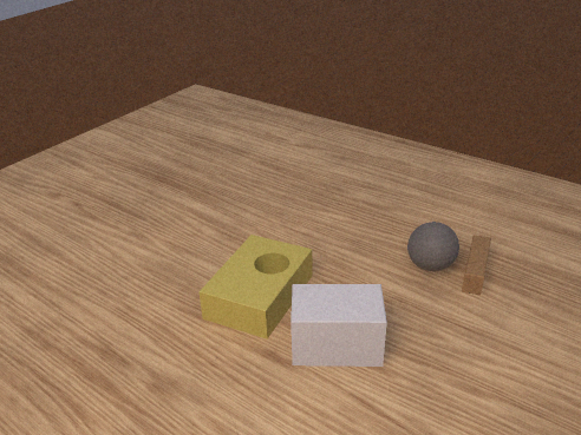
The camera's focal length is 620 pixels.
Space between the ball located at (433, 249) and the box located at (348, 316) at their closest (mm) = 70
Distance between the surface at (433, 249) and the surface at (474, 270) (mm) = 34
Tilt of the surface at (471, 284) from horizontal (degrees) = 90
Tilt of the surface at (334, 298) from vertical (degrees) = 90
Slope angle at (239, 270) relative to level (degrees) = 0
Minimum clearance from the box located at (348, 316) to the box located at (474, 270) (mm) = 79
